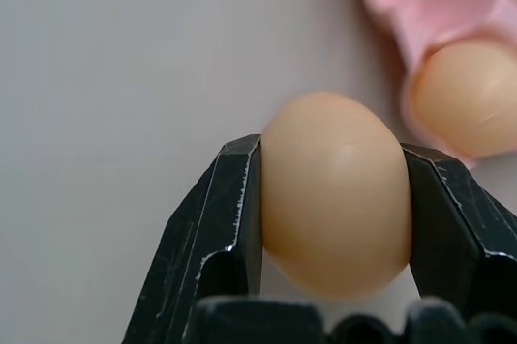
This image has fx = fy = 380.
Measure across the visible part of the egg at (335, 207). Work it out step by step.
Actual size ≈ 4.7 cm
Endpoints: (332, 93), (339, 296)
Apparent size = √((339 − 332)² + (296 − 93)²) = 203 px
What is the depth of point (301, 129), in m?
0.09
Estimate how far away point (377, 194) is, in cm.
8.0
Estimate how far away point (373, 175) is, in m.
0.08
